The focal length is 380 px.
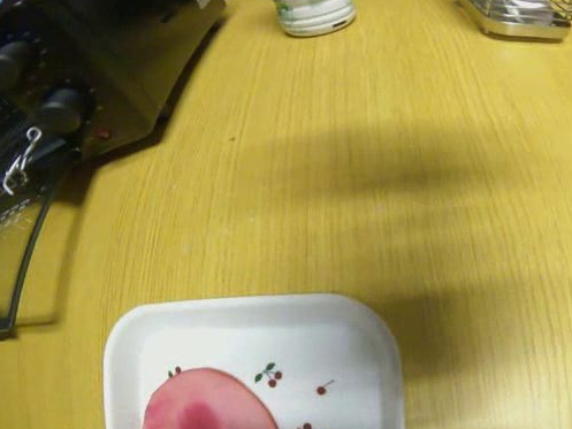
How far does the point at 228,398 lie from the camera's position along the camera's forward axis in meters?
0.157

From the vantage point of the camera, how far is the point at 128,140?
0.256 m

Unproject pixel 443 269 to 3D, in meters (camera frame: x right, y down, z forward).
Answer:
(0.071, 0.027, 0.158)

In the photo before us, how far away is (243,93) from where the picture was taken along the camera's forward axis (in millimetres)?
272

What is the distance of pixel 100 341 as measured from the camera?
0.707 ft

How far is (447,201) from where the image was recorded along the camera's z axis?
174mm

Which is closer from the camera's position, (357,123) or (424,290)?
(424,290)

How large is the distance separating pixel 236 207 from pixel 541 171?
0.168m

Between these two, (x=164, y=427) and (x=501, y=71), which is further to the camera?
(x=501, y=71)

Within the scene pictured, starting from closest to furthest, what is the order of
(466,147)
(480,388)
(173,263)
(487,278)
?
(480,388) → (487,278) → (466,147) → (173,263)

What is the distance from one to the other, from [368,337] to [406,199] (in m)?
0.081

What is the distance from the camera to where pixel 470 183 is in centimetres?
17.5

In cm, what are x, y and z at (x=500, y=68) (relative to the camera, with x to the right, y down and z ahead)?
(13.0, -12.5, 21.1)

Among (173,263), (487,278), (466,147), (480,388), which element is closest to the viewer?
(480,388)

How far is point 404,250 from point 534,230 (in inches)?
2.56

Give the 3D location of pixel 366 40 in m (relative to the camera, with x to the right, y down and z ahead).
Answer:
(0.049, -0.161, 0.265)

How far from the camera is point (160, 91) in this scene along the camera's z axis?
0.256 m

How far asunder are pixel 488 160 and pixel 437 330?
10.7 centimetres

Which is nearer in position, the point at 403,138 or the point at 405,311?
the point at 405,311

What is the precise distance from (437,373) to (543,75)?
0.752 feet

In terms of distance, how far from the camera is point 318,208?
0.650ft

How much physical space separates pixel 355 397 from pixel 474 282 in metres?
0.080

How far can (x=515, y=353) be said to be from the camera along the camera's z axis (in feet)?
0.419
